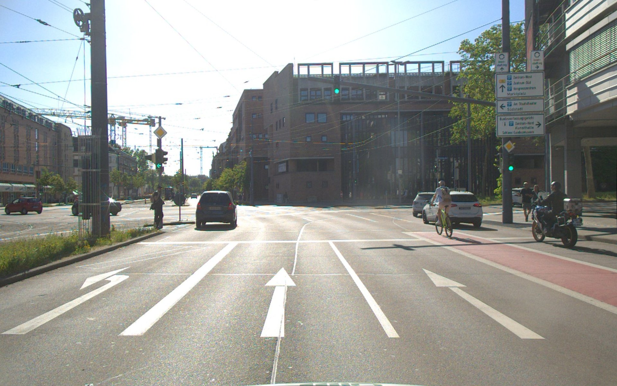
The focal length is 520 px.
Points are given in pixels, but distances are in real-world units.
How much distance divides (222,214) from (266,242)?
6.56m

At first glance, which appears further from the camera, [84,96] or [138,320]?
[84,96]

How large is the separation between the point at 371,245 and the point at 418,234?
4287mm

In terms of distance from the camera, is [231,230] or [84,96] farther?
[231,230]

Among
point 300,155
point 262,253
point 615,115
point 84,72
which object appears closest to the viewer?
point 262,253

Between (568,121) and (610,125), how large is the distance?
2135 millimetres

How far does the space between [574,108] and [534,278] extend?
16.0m

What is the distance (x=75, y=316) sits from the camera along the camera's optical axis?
21.1 feet

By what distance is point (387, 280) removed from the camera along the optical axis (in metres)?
8.93

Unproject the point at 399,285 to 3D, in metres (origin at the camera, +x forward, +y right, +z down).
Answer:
(8.42, 1.40, 1.48)

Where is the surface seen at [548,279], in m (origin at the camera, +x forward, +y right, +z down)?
(9.04, 4.08, 1.48)

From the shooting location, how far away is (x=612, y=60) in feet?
63.3

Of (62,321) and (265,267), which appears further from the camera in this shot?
(265,267)

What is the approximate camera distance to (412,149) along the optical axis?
7574cm

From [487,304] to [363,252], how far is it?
5.83 metres

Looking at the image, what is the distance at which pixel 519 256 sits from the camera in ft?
39.6

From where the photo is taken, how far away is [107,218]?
589 inches

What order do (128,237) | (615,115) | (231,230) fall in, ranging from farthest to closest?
1. (615,115)
2. (231,230)
3. (128,237)

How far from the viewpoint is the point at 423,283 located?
8.54m

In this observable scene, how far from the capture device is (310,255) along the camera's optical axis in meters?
12.5

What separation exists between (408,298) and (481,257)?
500 cm

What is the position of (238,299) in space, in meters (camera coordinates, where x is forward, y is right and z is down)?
(7.33, -1.06, 1.48)

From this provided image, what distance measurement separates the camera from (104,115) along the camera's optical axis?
1495cm
